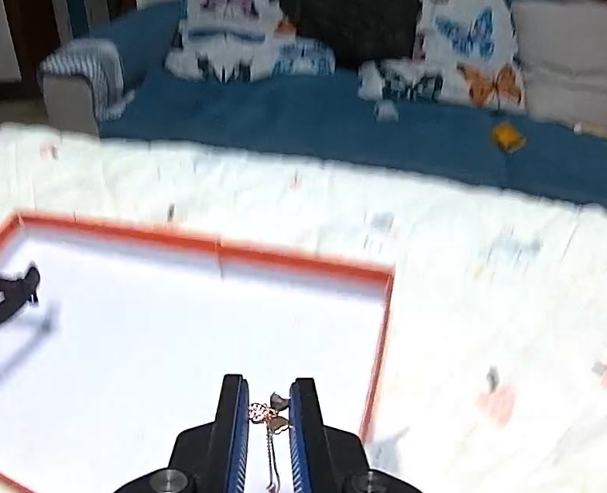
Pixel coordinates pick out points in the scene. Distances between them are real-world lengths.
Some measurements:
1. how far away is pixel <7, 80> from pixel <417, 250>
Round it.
They're about 280 cm apart.
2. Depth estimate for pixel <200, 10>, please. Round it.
Maybe 152 cm.
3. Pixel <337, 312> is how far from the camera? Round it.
28 cm from the camera.
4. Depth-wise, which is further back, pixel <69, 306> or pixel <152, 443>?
Looks like pixel <69, 306>.
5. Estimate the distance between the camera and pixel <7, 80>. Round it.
The camera is 225 cm from pixel <7, 80>.
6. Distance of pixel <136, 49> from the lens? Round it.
It's 133 cm away.
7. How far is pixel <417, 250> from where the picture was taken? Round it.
33 cm, roughly.
